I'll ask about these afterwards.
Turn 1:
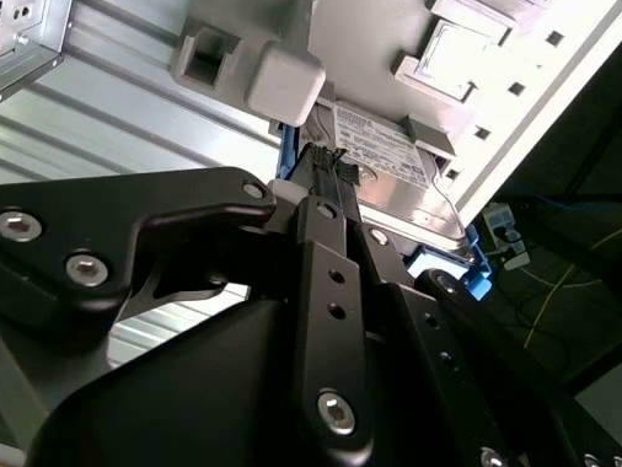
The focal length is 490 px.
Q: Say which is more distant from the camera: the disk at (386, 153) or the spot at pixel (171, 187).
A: the disk at (386, 153)
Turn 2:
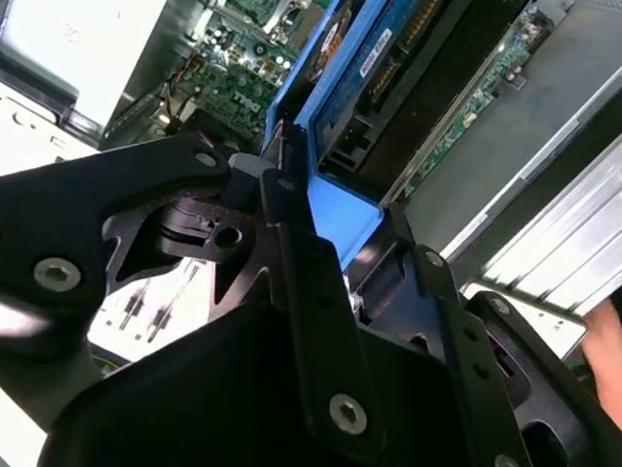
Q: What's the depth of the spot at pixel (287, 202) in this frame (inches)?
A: about 4.3 inches
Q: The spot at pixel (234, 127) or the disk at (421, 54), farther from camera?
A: the spot at pixel (234, 127)
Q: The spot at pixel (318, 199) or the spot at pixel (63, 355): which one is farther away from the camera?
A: the spot at pixel (318, 199)
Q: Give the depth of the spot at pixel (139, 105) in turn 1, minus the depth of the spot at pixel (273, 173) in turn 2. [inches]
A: 9.5 inches
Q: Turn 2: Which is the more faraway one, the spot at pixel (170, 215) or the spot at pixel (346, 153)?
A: the spot at pixel (346, 153)
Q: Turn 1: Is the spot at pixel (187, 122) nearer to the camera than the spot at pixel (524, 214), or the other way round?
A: the spot at pixel (187, 122)
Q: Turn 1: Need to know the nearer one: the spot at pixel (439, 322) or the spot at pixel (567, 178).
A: the spot at pixel (439, 322)
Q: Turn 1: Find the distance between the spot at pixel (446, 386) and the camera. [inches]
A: about 3.2 inches
